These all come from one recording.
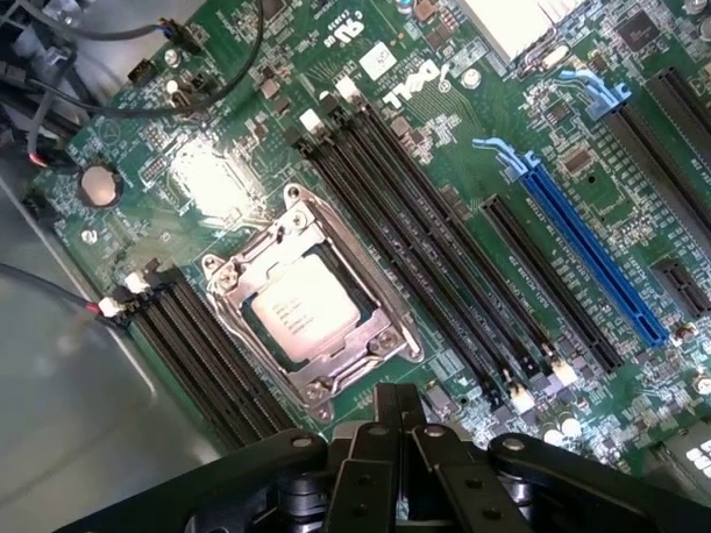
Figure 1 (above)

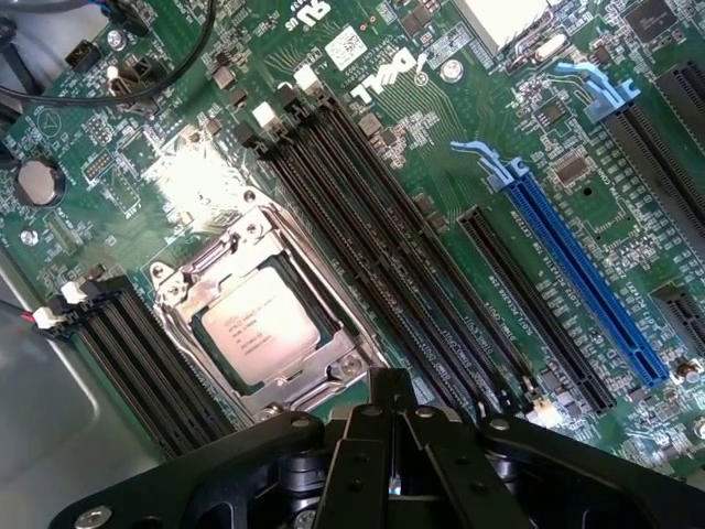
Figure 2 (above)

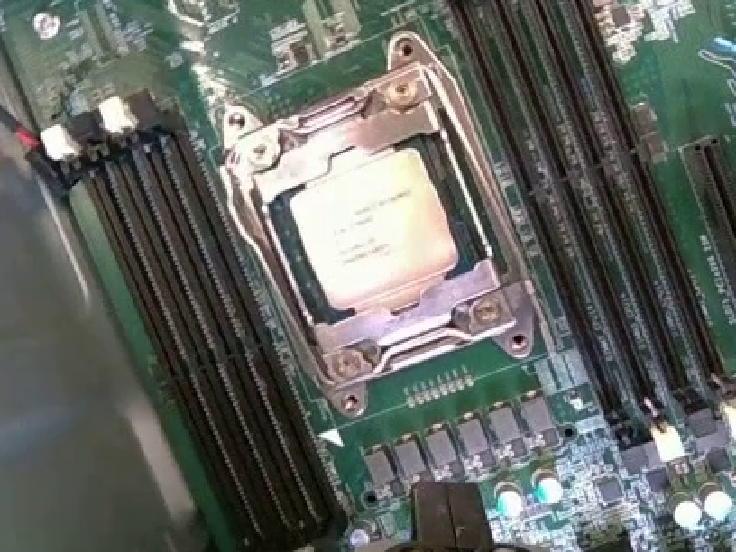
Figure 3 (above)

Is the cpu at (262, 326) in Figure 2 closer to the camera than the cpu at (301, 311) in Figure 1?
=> Yep
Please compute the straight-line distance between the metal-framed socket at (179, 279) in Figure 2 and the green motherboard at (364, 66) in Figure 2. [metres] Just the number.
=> 0.117
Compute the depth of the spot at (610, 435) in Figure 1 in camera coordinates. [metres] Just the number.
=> 0.203
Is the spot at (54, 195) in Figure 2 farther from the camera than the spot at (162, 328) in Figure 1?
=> Nope
